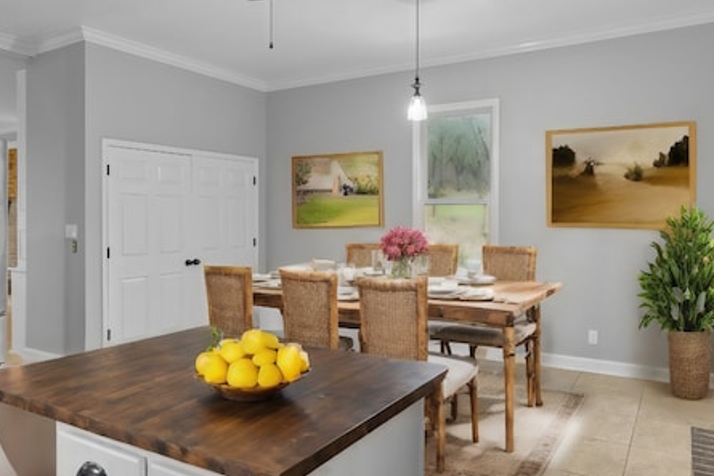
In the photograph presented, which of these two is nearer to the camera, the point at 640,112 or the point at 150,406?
the point at 150,406

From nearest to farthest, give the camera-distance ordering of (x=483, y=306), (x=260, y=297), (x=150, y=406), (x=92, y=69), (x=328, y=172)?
(x=150, y=406), (x=483, y=306), (x=260, y=297), (x=92, y=69), (x=328, y=172)

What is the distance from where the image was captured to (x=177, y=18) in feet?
14.0

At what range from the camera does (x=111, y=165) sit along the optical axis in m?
4.77

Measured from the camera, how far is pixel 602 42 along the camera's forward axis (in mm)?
4319

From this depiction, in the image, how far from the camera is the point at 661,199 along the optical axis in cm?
412

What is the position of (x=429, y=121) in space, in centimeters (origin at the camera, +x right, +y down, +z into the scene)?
(68, -110, 524)

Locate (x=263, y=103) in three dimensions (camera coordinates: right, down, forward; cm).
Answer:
(-102, -149, 631)

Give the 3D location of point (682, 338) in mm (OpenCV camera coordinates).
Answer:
(2200, 682, 3750)

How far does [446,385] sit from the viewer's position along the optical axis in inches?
112

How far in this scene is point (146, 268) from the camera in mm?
5086

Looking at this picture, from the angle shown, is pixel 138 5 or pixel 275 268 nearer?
pixel 138 5

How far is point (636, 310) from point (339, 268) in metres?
2.31

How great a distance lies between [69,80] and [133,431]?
4297mm

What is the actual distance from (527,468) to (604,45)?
3227mm

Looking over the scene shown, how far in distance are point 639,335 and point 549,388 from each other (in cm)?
85

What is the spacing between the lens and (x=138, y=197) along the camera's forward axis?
500 cm

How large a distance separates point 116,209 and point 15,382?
3432mm

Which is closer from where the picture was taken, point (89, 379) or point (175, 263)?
point (89, 379)

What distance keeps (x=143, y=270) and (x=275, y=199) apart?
1.71m

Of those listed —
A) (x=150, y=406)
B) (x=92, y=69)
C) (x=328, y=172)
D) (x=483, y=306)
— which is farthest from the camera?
(x=328, y=172)

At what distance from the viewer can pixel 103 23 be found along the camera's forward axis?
173 inches

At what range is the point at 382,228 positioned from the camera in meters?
5.57
